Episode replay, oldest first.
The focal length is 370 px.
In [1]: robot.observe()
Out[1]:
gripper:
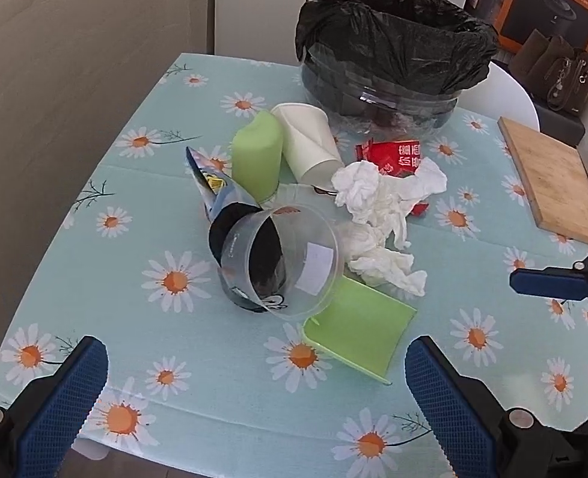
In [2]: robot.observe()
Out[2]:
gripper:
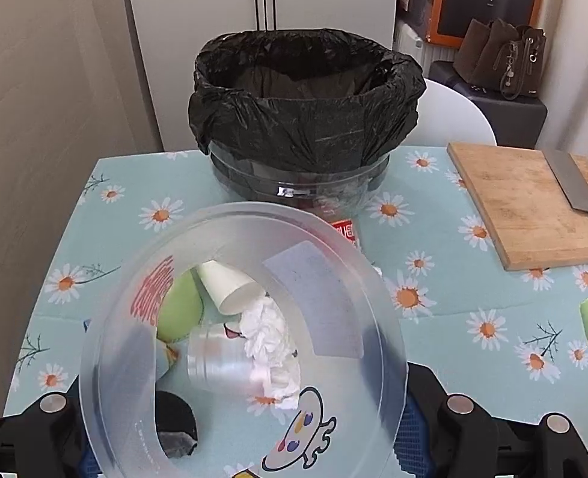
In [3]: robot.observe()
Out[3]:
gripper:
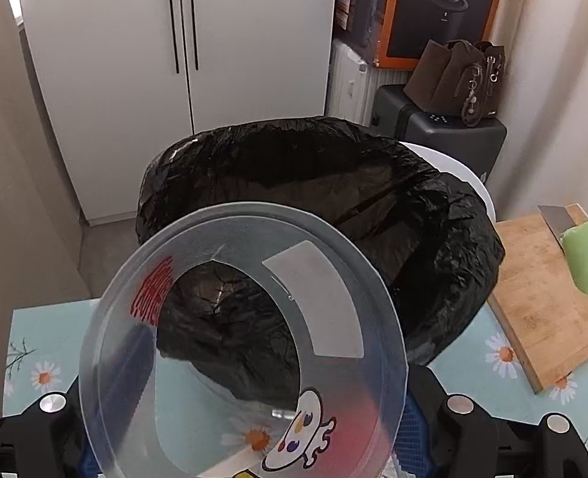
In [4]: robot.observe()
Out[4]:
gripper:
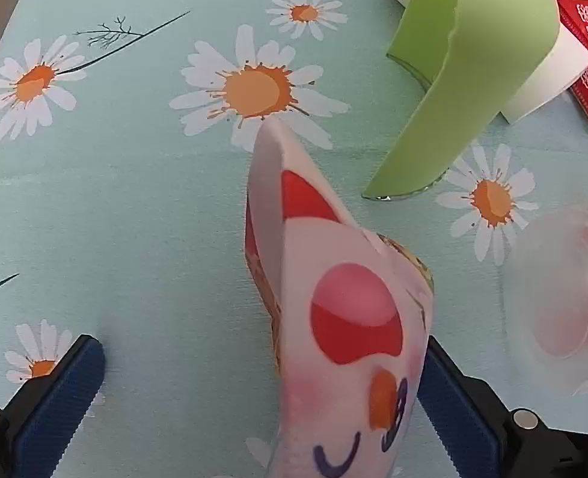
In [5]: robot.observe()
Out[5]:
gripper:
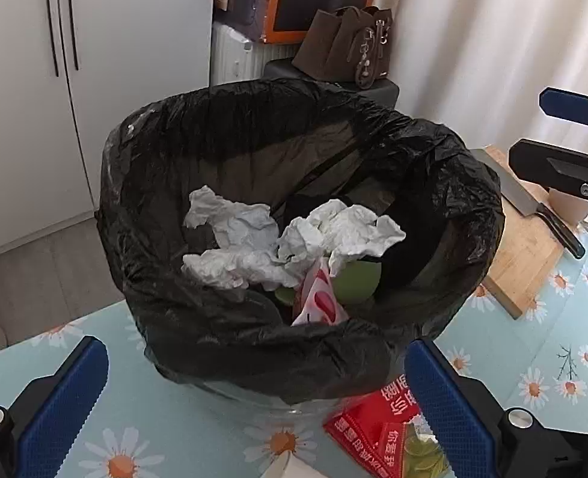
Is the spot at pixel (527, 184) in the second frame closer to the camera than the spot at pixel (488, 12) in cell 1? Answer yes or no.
Yes
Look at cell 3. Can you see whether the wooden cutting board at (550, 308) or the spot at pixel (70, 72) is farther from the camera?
The spot at pixel (70, 72)
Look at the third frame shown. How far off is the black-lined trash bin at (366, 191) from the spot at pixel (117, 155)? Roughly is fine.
Approx. 1.14m
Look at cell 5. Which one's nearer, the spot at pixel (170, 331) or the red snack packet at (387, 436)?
The spot at pixel (170, 331)
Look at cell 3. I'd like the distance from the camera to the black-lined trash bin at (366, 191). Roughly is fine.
Approx. 0.36m
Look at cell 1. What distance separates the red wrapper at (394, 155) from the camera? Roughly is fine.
Approx. 0.45m
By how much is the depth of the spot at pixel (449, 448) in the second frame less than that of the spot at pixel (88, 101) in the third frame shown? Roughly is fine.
0.96m
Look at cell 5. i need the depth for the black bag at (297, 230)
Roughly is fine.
Approx. 0.29m
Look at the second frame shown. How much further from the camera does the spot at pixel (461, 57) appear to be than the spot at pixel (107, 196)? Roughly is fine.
Approx. 0.49m
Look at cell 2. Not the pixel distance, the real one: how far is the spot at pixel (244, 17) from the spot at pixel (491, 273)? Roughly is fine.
Approx. 1.22m
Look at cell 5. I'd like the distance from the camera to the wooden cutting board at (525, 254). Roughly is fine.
Approx. 0.47m
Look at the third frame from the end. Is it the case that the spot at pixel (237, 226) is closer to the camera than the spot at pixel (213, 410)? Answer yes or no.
Yes
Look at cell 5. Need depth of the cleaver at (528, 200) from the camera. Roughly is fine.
Approx. 0.56m
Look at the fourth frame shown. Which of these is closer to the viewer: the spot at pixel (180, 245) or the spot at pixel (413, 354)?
The spot at pixel (413, 354)
